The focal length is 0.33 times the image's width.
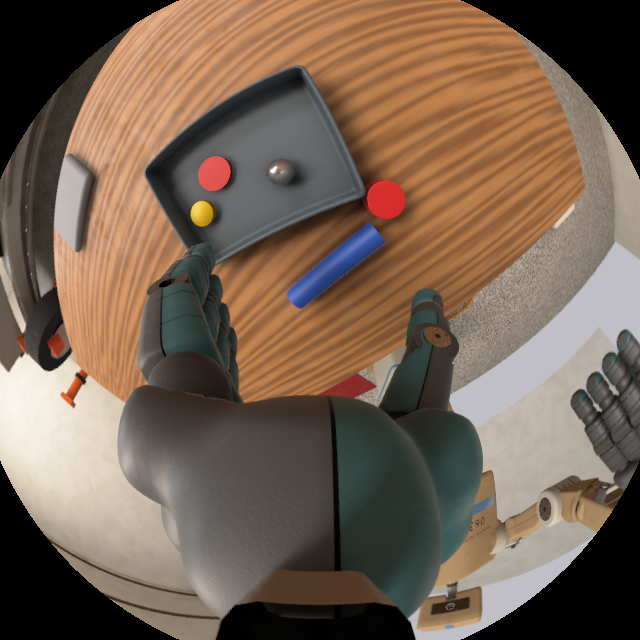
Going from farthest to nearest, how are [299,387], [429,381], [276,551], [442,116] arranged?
[299,387] → [442,116] → [429,381] → [276,551]

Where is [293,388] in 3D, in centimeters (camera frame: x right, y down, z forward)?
(-6.0, 15.4, 45.4)

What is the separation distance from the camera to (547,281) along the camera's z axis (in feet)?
3.78

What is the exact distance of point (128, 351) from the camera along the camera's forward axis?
0.40 meters

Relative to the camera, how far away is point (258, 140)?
0.17 m

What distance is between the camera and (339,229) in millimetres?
243

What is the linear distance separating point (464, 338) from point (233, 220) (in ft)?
6.48

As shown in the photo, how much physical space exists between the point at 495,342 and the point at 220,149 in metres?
2.45

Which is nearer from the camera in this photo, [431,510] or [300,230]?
[431,510]

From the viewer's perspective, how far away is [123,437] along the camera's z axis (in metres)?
0.02

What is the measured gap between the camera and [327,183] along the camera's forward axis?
203mm

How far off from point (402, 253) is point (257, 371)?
0.35 m

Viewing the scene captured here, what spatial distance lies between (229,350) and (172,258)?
0.22 m

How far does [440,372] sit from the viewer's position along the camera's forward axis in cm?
9.1

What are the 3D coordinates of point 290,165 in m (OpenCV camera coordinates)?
(-0.031, -0.160, 0.177)

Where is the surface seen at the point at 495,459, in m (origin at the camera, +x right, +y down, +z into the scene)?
(3.509, 2.789, 2.488)

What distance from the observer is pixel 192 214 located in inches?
8.07

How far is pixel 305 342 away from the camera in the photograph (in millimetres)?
363

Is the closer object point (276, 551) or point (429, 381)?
point (276, 551)

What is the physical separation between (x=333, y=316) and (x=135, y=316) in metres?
0.41

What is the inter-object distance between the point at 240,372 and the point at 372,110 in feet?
1.64

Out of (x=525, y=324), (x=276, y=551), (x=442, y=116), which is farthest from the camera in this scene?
(x=525, y=324)

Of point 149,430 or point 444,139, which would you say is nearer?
point 149,430
